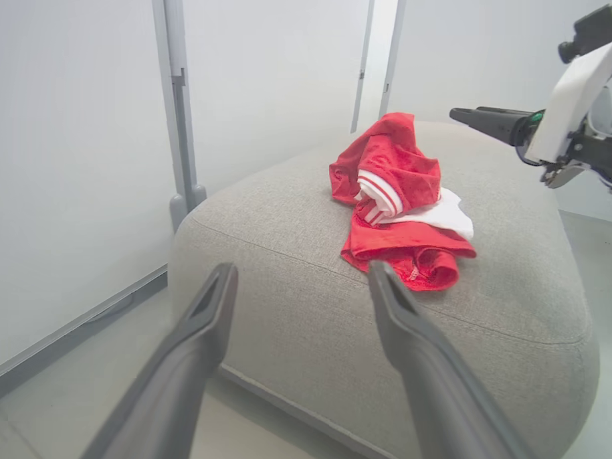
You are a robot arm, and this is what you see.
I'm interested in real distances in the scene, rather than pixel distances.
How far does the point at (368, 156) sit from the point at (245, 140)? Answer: 594 mm.
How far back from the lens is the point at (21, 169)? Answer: 479 mm.
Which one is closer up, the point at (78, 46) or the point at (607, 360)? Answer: The point at (78, 46).
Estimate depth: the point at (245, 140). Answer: 938 mm.
